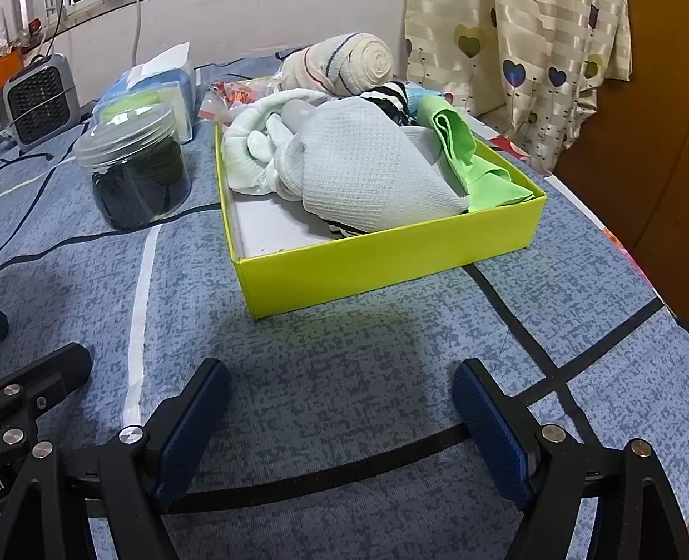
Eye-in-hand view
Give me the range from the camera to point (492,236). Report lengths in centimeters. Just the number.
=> 14.9
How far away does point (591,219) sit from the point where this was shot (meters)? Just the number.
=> 0.186
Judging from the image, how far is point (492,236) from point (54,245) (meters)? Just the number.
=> 0.264
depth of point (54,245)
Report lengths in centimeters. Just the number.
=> 16.9
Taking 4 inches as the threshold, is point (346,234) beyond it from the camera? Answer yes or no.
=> yes
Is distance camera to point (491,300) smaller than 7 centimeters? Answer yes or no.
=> no
